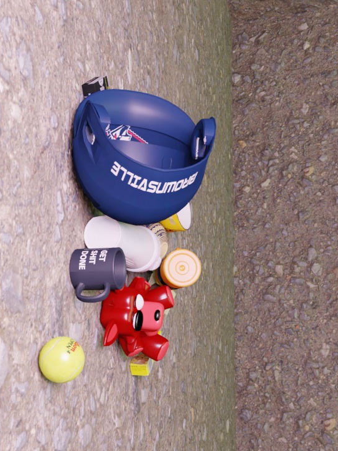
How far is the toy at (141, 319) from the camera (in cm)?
111.9
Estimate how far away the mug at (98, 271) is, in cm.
95.9
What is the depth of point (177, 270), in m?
1.212
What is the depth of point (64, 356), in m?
0.791
